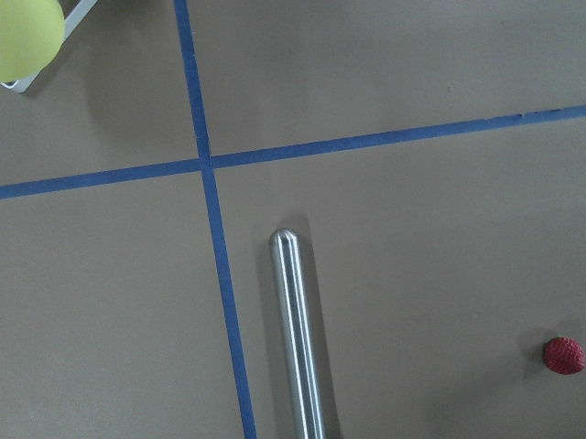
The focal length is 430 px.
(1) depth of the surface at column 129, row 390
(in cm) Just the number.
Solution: 33.8
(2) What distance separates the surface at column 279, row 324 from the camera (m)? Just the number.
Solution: 0.347
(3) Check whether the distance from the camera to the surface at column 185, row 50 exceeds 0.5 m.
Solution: No.
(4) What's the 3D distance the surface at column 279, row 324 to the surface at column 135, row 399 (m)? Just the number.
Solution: 0.129
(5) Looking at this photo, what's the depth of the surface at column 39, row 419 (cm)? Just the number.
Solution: 33.2
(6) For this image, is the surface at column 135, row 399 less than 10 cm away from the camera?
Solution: No.
